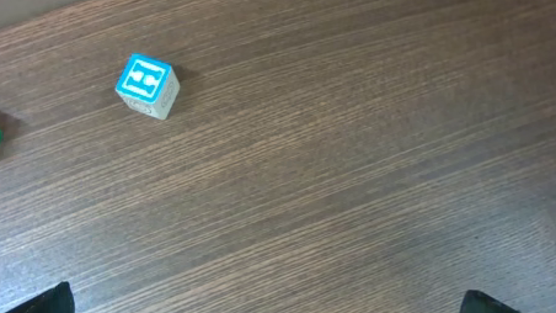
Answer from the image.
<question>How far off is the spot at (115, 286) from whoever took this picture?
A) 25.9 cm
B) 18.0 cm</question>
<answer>A</answer>
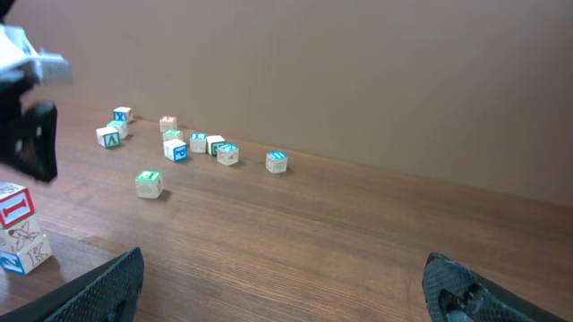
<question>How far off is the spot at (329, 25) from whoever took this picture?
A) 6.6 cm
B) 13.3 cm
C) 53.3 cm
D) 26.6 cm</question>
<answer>C</answer>
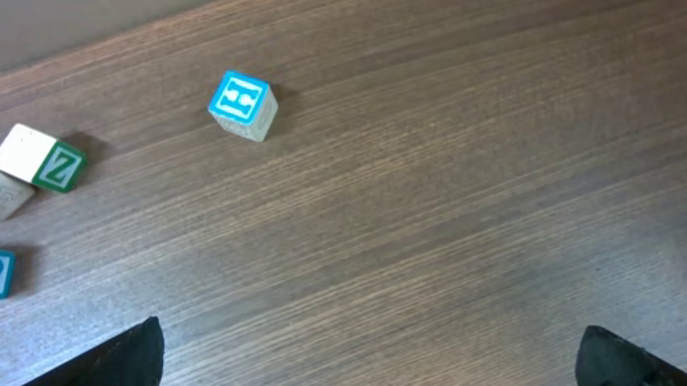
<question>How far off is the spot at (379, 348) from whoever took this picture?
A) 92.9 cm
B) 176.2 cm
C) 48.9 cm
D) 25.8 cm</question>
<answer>D</answer>
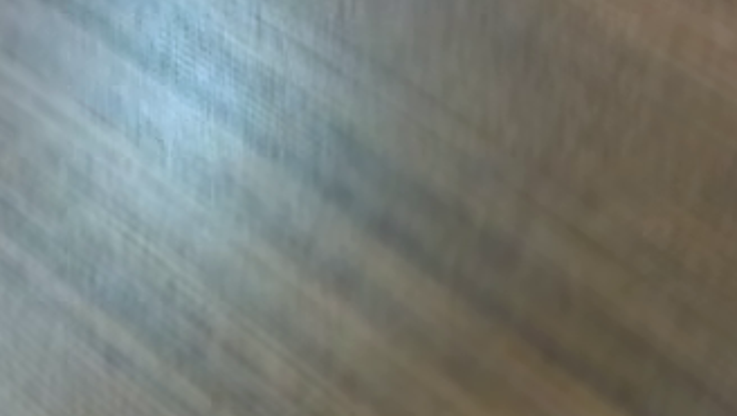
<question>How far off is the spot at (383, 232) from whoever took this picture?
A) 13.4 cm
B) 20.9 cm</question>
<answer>A</answer>
